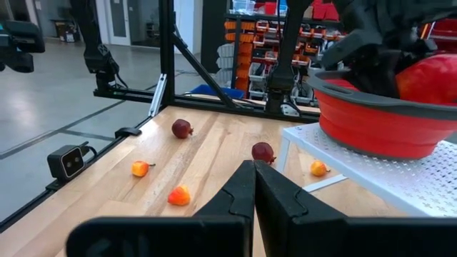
Looking from the camera, should the label 'the dark red pomegranate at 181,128 is on the right of the small orange fruit at 319,170' be rejected? yes
Which horizontal direction in the camera image points from the dark red pomegranate toward the small orange fruit at 319,170: right or left? right
